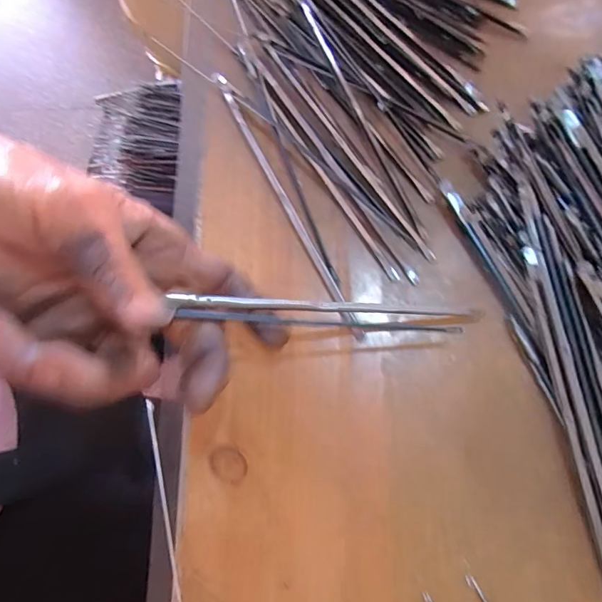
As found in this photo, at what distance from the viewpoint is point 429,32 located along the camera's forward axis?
277 millimetres

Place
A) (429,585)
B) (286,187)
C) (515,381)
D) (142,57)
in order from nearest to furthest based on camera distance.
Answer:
(429,585)
(515,381)
(286,187)
(142,57)

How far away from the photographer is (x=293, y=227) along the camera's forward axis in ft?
0.813

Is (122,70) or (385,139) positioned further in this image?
(122,70)

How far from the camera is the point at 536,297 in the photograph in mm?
222

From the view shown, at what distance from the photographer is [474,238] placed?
239mm

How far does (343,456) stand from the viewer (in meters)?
0.216

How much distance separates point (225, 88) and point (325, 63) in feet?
0.219

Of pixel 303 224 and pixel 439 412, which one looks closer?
pixel 439 412

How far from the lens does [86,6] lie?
3.697ft

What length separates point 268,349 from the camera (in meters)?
0.233

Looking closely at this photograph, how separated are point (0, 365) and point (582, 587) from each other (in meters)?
0.272

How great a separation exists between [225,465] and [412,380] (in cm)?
10.9

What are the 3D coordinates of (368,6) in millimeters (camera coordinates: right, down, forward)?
(46, -196, 279)

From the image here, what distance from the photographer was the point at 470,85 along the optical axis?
26.6 centimetres

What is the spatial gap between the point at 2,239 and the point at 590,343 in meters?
0.272

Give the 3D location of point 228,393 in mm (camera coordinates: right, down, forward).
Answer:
(-39, 51, 229)

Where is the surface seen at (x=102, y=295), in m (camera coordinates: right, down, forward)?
(-0.074, -0.002, 0.161)

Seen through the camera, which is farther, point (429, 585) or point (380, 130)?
point (380, 130)

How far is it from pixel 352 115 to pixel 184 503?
0.808ft

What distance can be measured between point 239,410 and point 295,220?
0.370 feet

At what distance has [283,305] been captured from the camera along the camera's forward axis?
0.200m

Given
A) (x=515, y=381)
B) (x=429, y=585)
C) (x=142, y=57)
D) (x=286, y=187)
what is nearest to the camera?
(x=429, y=585)
